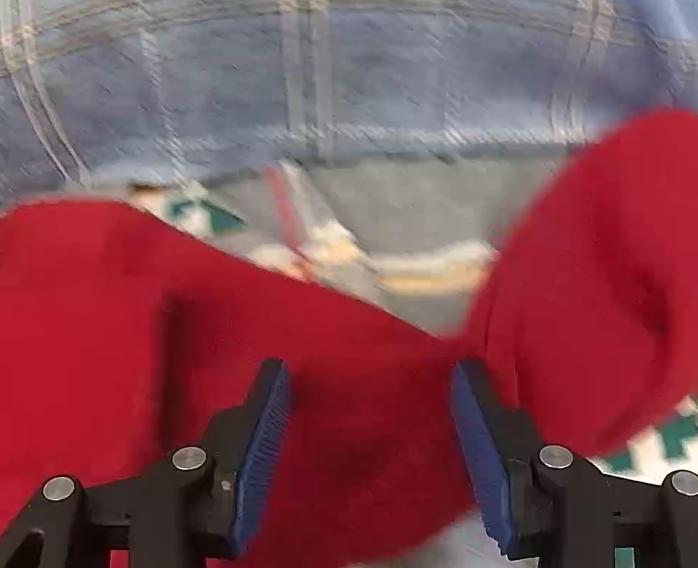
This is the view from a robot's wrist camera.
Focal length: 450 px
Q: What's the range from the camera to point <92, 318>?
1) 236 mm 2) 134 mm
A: 2
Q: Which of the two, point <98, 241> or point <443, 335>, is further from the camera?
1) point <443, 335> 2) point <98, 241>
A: 2
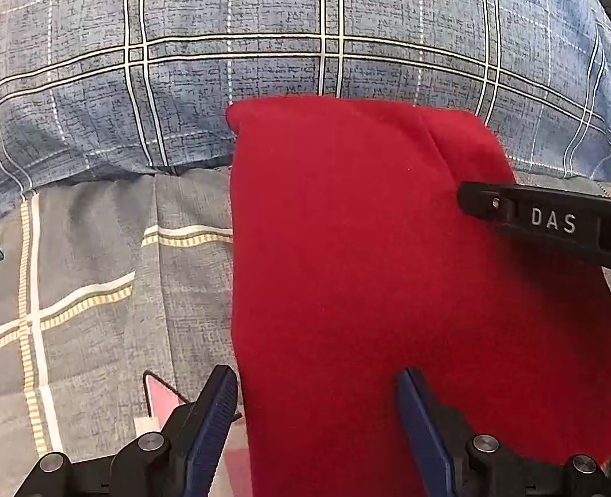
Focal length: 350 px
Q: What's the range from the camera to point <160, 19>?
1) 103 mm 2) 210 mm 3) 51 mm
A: 2
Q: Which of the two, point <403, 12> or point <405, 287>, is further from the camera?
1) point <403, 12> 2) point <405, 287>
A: 1
